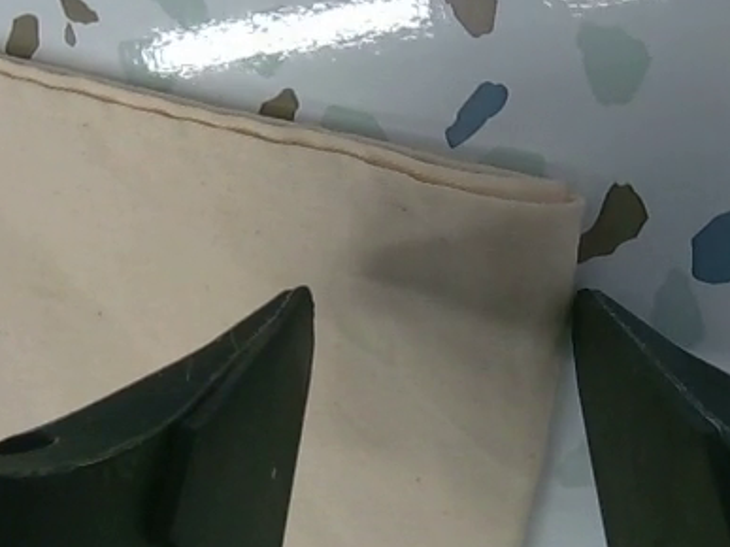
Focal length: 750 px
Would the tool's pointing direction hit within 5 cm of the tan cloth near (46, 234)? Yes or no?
no
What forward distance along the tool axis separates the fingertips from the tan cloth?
4 cm
